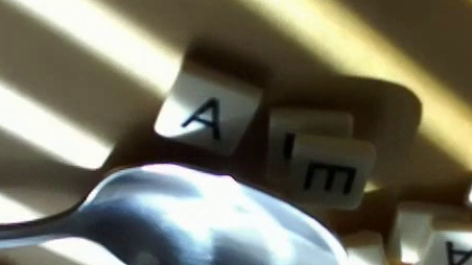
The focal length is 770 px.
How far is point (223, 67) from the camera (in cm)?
16.5
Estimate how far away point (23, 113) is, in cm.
17.1
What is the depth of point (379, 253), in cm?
19.4
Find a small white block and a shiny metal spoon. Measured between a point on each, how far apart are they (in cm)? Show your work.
Small white block: at (331, 160), depth ≈ 17.2 cm
Shiny metal spoon: at (192, 227), depth ≈ 18.1 cm
Offset across the image ≈ 3.6 cm
Depth offset = 18.1 - 17.2 = 0.9 cm
Straight-line distance = √(offset across the image² + depth offset²) = √(3.6² + 0.9²) = 3.7 cm
